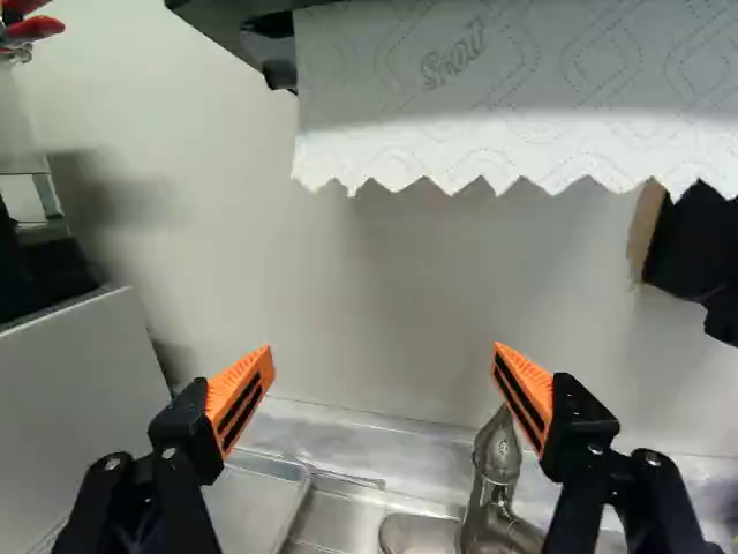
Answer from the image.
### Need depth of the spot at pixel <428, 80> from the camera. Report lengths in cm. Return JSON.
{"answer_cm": 12.7}

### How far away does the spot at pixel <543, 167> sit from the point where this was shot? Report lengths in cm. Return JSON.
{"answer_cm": 11.8}

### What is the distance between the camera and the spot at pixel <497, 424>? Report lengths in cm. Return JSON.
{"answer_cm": 28.5}

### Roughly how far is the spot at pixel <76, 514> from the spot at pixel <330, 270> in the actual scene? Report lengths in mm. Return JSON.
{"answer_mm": 309}

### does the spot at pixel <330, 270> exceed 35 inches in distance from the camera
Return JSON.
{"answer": false}

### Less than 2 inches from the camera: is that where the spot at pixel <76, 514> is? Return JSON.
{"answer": false}

